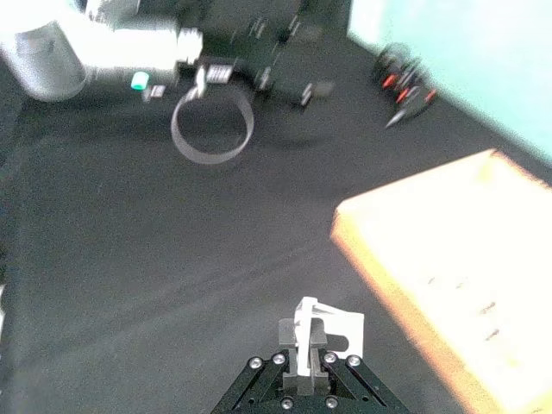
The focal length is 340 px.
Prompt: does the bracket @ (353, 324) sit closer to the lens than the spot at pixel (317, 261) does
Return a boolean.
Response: True

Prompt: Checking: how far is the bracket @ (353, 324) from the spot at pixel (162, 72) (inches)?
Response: 11 in

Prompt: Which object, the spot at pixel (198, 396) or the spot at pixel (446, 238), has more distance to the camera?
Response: The spot at pixel (446, 238)

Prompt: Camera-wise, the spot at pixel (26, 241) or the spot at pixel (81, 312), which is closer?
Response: The spot at pixel (81, 312)

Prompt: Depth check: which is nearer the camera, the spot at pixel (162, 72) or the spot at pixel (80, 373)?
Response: The spot at pixel (80, 373)

